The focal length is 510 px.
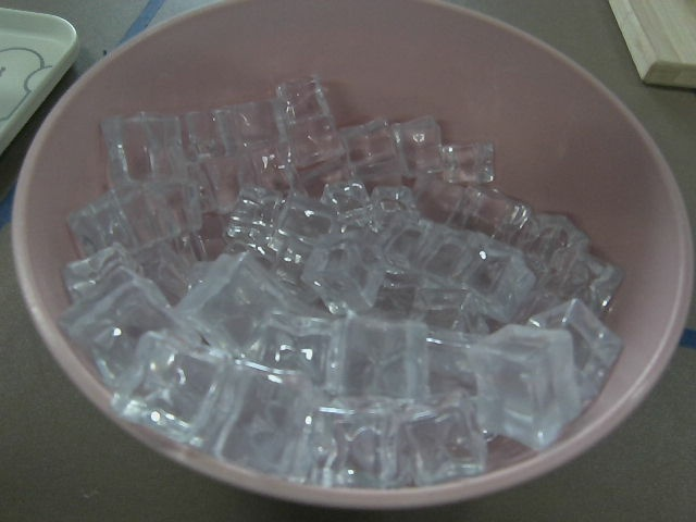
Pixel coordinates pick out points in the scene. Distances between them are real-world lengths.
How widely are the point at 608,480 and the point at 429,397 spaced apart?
0.115 metres

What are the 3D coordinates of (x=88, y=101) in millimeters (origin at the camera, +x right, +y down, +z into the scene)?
(-88, -55, 171)

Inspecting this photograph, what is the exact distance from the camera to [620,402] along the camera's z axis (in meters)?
0.129

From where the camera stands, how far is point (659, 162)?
17.6cm

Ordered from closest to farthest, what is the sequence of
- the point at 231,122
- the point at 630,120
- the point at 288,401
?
the point at 288,401, the point at 630,120, the point at 231,122

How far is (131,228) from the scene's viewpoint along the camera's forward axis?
168 mm

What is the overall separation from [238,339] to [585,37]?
37.5cm

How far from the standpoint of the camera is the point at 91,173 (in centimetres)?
17.3

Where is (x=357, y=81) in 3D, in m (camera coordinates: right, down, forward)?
(0.004, -0.084, 0.232)

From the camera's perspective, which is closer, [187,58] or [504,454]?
[504,454]

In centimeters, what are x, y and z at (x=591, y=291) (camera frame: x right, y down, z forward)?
(8.4, 1.0, 17.4)

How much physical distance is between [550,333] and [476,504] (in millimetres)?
90

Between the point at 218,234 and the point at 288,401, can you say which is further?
the point at 218,234

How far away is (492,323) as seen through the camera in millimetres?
178

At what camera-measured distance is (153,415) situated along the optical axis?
0.359 feet

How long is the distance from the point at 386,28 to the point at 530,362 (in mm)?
157

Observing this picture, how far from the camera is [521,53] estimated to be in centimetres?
20.8

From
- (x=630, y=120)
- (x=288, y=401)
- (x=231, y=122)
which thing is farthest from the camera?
(x=231, y=122)

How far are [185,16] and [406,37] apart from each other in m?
0.092

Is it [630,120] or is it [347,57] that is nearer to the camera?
[630,120]

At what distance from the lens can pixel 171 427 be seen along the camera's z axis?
0.359ft

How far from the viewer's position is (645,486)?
0.665 feet

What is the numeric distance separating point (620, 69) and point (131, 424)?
0.395 meters
